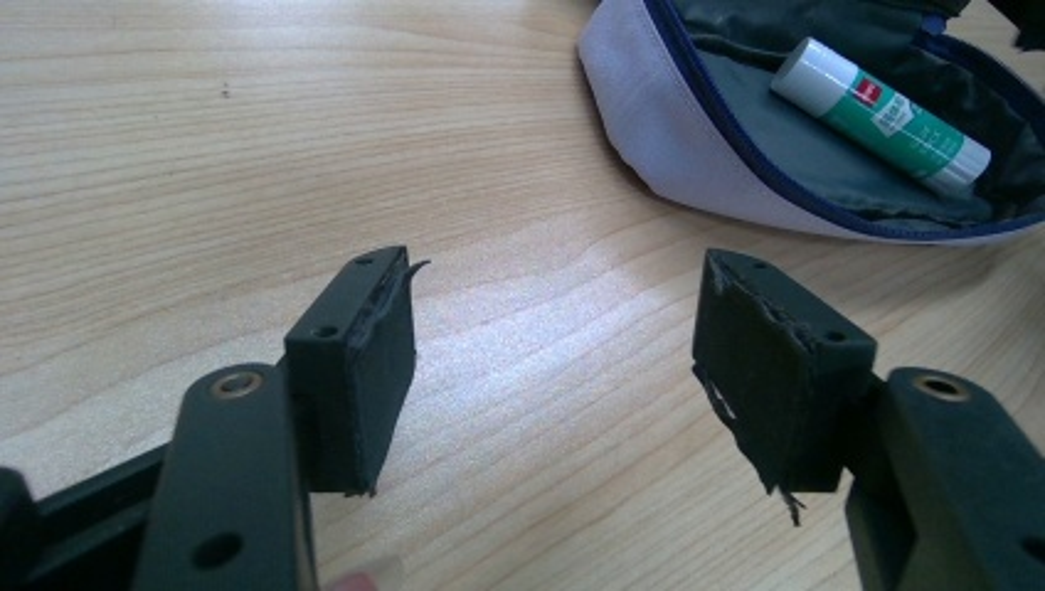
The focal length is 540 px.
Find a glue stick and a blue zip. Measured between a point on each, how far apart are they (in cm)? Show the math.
Glue stick: pixel (817, 80), depth ≈ 23.3 cm
Blue zip: pixel (955, 50), depth ≈ 27.1 cm
Gap across the image ≈ 9.7 cm
Depth gap = 27.1 - 23.3 = 3.8 cm
Straight-line distance = √(gap across the image² + depth gap²) = √(9.7² + 3.8²) = 10.4 cm
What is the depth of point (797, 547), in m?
0.145
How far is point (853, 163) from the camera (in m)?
0.237
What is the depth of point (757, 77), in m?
0.250
